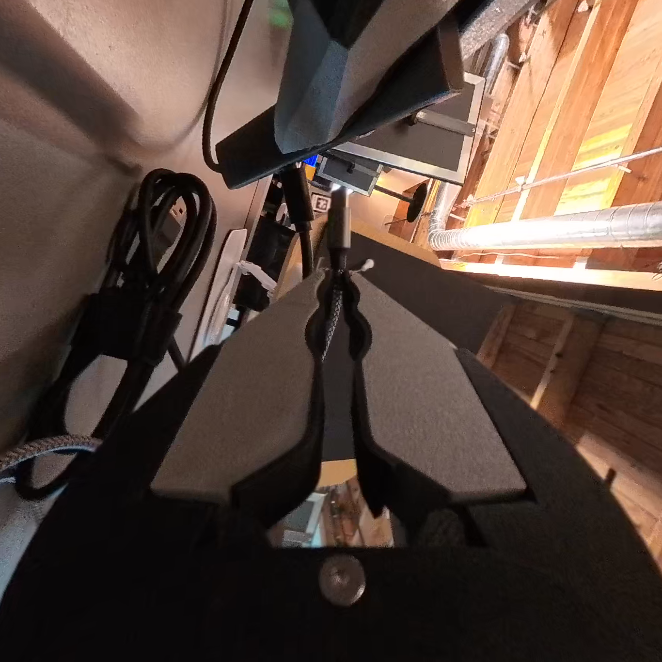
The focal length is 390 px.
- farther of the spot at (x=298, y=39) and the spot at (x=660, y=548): spot at (x=660, y=548)
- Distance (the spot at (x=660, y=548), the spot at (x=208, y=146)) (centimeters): 290.3
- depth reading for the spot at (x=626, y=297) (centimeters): 238.1
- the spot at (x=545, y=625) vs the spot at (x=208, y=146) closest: spot at (x=545, y=625)
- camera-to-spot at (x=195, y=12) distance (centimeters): 15.4
